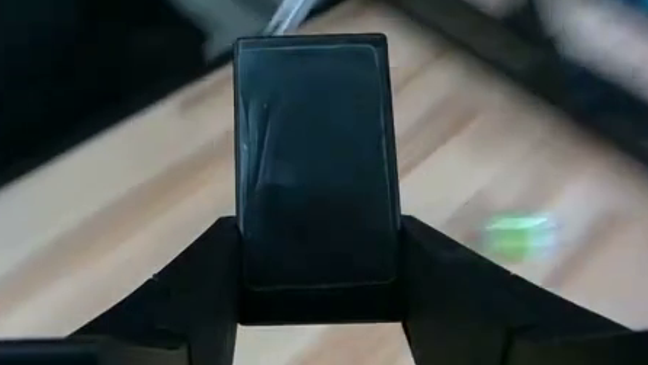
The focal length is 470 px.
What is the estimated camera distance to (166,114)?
384 mm

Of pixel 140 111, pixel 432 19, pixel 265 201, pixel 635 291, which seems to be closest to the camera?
pixel 265 201

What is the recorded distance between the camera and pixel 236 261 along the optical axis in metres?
0.089

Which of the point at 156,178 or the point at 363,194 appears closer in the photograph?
the point at 363,194

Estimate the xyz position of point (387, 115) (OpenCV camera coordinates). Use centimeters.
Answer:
(1.3, -1.4, 9.9)

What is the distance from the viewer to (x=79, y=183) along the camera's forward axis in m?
0.339

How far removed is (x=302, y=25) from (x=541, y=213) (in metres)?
0.273

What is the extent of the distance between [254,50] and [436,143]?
307 mm

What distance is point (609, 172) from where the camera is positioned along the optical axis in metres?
0.385

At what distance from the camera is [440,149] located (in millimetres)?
386

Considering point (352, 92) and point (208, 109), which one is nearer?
point (352, 92)

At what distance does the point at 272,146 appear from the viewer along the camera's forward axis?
97mm

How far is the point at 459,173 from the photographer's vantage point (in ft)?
1.224

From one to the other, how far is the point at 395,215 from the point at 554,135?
354 millimetres

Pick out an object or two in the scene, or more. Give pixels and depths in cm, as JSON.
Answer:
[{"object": "black block", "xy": [313, 173], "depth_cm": 9.6}]

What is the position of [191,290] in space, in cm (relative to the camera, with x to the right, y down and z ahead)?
(-2.0, 1.6, 7.0)

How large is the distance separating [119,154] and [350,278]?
31.2cm

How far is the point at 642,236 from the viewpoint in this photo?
13.90 inches
